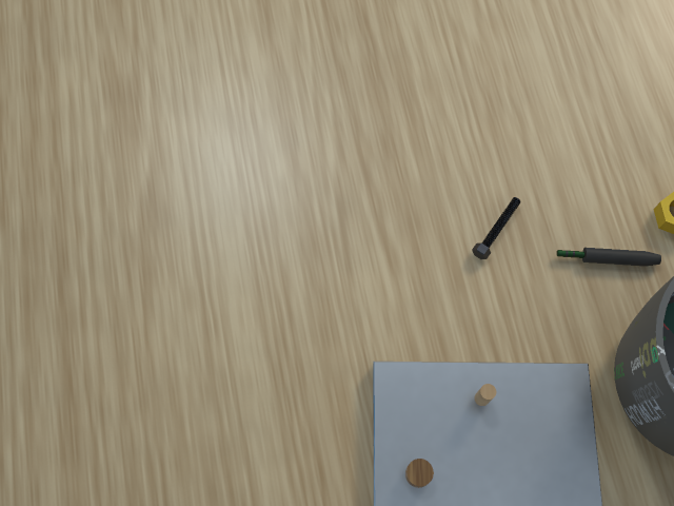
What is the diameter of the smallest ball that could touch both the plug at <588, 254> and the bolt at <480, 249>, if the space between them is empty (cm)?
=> 3
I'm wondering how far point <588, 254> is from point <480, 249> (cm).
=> 5
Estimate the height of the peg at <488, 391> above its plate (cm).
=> 2
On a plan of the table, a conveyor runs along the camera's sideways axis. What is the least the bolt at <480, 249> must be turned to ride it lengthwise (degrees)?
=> 54
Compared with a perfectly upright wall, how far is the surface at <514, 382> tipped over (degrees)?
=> 90
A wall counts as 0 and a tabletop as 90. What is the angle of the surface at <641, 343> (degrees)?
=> 2
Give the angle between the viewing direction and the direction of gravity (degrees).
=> 20
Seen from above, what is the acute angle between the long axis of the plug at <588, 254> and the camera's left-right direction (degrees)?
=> 4
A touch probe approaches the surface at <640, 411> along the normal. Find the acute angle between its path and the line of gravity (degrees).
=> 85
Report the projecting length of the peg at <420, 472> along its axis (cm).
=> 1
